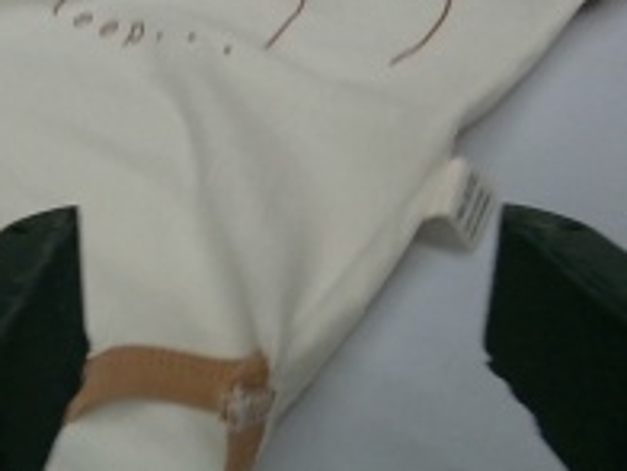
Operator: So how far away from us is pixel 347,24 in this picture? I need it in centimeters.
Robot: 24.2 cm
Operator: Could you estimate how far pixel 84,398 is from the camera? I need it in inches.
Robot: 6.2 in
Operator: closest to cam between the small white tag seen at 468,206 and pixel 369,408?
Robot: pixel 369,408
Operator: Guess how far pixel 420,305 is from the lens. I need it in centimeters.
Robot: 16.9 cm
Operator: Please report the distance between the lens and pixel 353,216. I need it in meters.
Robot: 0.188 m
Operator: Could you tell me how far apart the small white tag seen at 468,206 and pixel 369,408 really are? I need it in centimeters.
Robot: 6.3 cm
